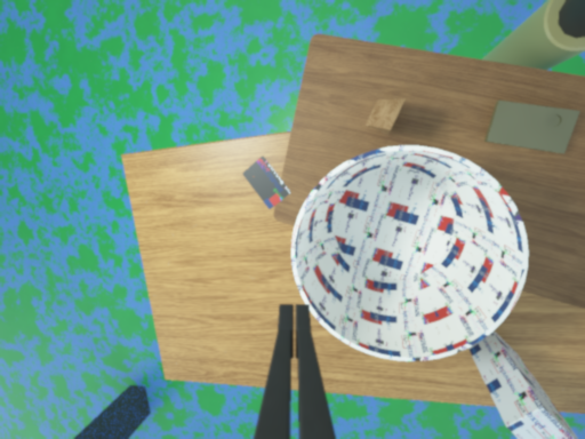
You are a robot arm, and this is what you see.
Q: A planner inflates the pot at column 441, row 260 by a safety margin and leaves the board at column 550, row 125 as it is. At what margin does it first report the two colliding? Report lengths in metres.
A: about 0.08 m
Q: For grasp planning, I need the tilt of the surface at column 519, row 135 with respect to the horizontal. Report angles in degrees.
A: about 0 degrees
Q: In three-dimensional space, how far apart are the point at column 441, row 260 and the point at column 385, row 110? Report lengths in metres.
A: about 0.26 m
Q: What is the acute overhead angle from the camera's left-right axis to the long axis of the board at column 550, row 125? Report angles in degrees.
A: about 10 degrees
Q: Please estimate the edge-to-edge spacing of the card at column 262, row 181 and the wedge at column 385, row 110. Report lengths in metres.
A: about 0.17 m
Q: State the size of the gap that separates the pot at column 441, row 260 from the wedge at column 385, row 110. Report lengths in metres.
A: about 0.03 m
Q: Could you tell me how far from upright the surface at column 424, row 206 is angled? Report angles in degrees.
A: about 90 degrees
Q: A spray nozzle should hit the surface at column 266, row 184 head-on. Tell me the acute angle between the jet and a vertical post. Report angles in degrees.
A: about 0 degrees
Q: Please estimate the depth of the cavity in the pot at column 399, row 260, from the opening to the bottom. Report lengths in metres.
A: about 0.19 m
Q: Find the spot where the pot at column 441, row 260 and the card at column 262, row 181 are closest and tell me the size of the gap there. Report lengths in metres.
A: about 0.08 m
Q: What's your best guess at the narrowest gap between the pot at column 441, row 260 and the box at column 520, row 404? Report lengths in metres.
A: about 0.11 m
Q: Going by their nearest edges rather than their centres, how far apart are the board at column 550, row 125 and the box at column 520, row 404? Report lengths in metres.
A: about 0.29 m
